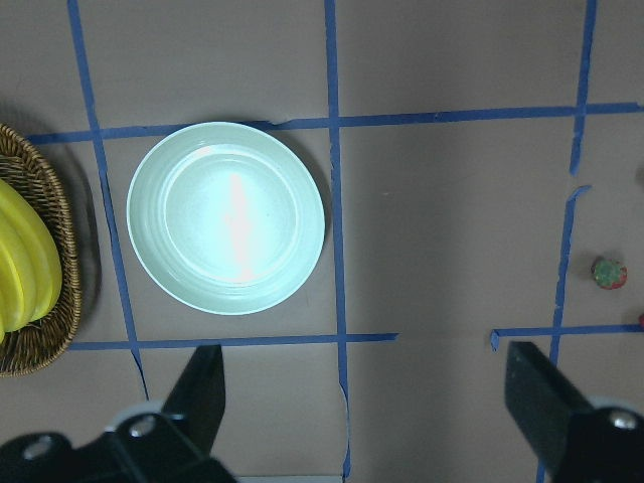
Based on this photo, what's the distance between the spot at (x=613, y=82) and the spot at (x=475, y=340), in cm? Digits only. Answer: 29.5
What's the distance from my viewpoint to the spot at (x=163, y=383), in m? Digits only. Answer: 0.552
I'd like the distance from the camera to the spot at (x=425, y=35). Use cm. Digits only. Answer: 43.5
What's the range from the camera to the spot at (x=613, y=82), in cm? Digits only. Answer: 44.5
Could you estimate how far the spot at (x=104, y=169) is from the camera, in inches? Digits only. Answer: 18.8
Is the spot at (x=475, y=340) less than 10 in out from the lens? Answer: no
